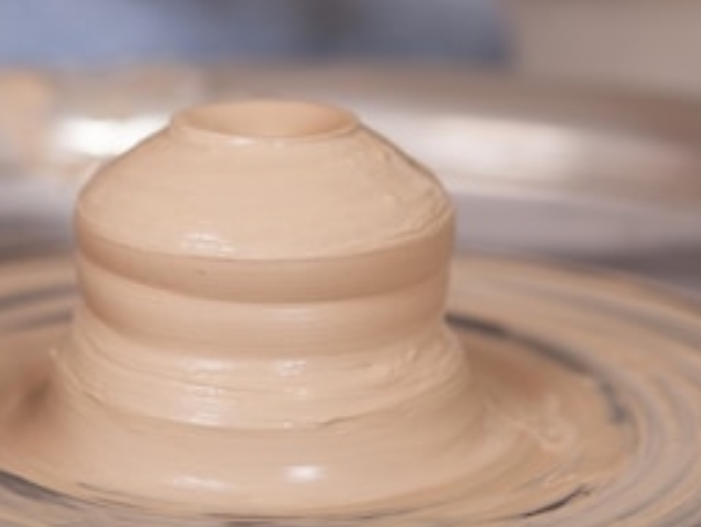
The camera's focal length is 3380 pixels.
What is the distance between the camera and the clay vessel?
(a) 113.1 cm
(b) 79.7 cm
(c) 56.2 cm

b

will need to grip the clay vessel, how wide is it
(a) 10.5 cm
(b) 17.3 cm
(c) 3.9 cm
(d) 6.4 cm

a

